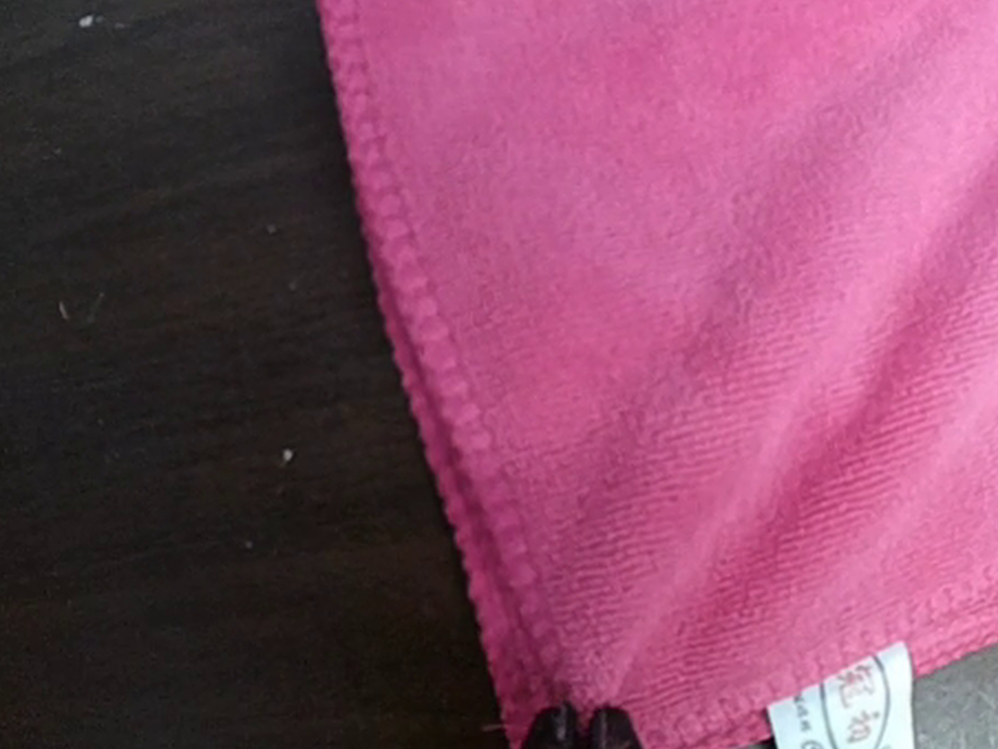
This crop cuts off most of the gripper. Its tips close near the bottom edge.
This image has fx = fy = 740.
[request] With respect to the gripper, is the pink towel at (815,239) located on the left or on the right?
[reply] right
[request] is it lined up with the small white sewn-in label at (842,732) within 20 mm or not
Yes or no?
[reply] no
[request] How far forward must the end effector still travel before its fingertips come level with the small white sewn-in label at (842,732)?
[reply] about 6 mm
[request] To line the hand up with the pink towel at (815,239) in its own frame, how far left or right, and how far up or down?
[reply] 37 mm to the right and 57 mm up
